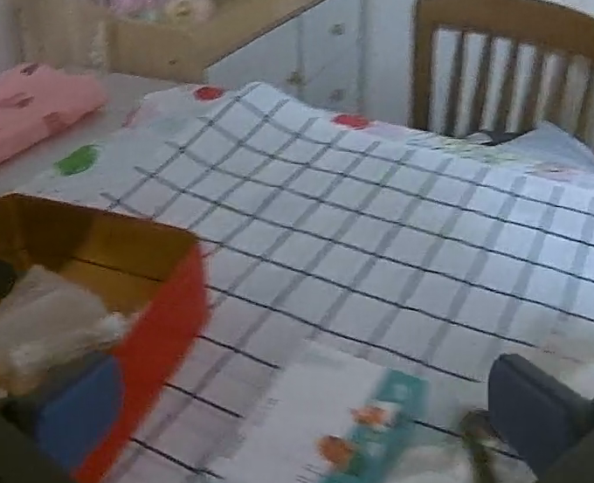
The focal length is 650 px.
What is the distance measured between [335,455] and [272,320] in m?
0.14

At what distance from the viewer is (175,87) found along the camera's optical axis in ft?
2.64

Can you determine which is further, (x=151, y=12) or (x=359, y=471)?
(x=151, y=12)

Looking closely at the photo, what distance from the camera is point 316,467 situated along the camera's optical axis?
1.064 ft

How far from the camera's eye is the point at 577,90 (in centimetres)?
109.1

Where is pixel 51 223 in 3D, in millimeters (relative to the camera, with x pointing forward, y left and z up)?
(478, 190, 13)

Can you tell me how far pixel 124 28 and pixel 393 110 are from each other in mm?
730

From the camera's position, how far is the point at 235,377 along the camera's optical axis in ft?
1.34

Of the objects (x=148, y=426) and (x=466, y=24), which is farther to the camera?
(x=466, y=24)

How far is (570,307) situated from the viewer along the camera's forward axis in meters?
0.45

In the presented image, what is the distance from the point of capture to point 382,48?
1.33 meters

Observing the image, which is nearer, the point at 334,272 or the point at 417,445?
the point at 417,445

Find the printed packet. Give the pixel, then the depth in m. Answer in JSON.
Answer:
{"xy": [322, 445], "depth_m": 0.337}

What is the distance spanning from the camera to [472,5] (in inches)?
43.93

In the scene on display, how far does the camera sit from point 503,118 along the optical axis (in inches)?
47.96

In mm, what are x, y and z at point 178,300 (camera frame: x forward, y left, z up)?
(400, 74, -37)

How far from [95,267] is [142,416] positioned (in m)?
0.15

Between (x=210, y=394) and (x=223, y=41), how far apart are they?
611mm
